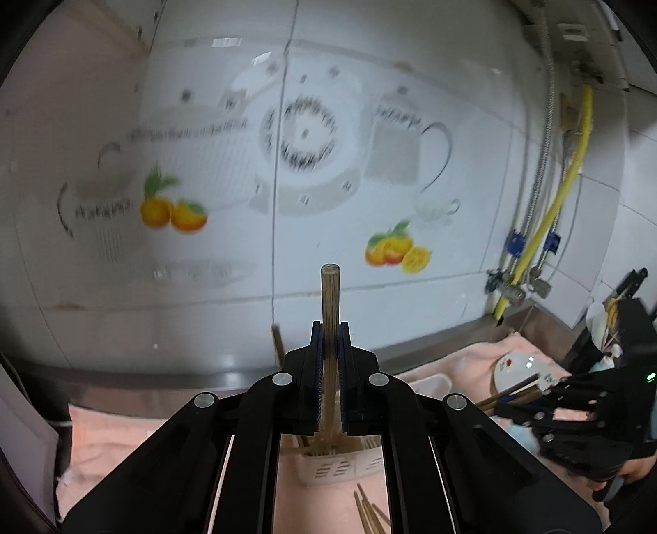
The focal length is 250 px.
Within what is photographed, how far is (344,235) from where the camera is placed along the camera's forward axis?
0.840ft

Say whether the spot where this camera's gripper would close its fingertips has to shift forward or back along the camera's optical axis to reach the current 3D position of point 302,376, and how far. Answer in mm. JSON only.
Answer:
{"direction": "back", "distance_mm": 49}

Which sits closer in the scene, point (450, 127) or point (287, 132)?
point (287, 132)

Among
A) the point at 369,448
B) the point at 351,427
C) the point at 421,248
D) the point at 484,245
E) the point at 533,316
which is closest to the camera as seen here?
the point at 351,427

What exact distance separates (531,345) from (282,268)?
61.0cm

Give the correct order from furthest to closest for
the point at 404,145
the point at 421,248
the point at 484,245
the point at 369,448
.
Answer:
the point at 484,245, the point at 421,248, the point at 404,145, the point at 369,448

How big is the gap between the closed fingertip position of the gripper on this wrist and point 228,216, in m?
0.141

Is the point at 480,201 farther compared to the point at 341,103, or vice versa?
the point at 480,201

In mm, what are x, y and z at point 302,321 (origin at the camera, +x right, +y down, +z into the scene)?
(-33, 65, 288)

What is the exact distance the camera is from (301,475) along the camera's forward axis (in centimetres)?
22.0

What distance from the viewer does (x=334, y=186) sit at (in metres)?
0.229

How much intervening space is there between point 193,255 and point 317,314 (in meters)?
0.152

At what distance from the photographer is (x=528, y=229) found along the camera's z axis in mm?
317

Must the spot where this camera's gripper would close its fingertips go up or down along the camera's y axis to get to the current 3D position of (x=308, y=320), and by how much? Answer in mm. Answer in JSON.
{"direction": "down", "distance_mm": 29}

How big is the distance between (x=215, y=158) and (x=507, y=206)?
411 mm

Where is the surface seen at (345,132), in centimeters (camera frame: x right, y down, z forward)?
(1.3, -12.1, 20.7)

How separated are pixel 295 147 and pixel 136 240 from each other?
168mm

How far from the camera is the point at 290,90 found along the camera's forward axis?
174 mm

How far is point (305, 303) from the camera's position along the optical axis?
0.911ft

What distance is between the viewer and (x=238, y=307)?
250mm

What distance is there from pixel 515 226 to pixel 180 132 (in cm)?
49.6

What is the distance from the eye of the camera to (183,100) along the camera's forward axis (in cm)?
14.6

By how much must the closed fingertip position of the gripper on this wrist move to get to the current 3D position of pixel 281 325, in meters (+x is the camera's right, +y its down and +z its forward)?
(-0.057, 0.034, 0.150)

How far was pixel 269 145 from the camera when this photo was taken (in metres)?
0.191

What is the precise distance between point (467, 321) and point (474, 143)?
0.323 m

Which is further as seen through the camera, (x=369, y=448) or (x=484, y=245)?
(x=484, y=245)

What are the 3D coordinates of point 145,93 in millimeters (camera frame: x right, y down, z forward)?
(-153, -141, 128)
